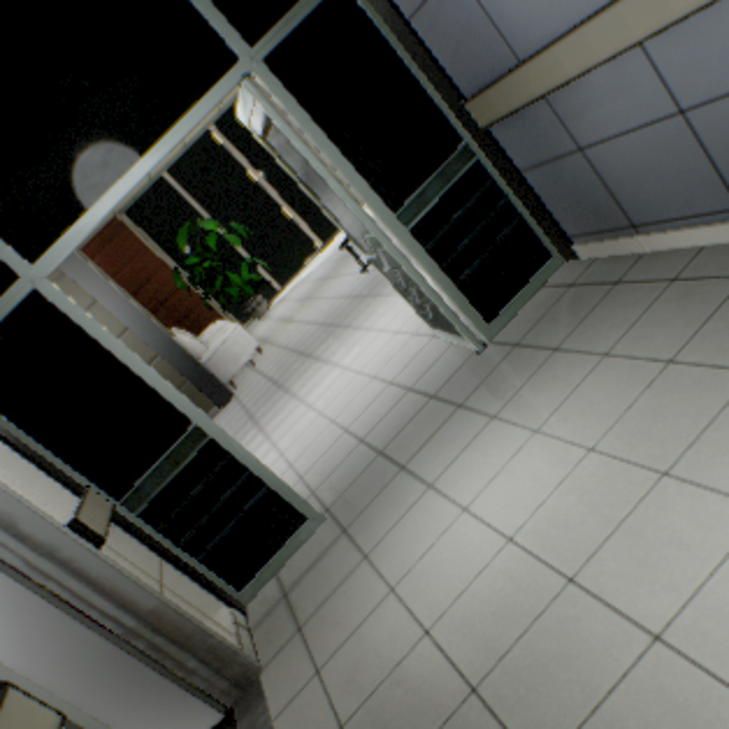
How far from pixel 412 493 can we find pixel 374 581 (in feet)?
2.02

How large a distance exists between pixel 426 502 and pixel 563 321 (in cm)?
132

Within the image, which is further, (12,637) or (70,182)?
(70,182)

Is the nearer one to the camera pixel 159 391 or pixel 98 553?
pixel 98 553

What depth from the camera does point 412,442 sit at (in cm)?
454

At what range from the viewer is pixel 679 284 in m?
3.47

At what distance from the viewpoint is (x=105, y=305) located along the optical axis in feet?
35.7

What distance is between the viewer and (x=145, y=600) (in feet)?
11.6

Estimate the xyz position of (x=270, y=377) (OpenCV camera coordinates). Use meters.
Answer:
(-1.18, 0.26, 10.24)

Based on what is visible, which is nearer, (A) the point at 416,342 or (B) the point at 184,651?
(B) the point at 184,651

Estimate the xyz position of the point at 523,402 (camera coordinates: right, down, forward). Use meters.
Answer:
(0.83, 0.21, 3.77)

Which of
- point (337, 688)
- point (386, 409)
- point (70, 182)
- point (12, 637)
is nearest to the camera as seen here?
point (337, 688)

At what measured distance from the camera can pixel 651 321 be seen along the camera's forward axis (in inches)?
134

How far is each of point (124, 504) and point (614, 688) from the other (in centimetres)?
322

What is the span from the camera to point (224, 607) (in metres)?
4.31

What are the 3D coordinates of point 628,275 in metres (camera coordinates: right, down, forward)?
(1.43, -0.46, 4.00)

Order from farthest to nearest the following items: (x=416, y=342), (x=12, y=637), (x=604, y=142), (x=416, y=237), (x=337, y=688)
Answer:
(x=416, y=342), (x=416, y=237), (x=604, y=142), (x=12, y=637), (x=337, y=688)

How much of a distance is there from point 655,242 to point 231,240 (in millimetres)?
12949

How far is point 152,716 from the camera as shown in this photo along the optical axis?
356 centimetres

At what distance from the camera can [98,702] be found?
352 centimetres

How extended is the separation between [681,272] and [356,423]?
2833mm

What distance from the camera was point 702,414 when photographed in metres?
2.56

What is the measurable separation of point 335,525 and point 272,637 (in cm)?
80
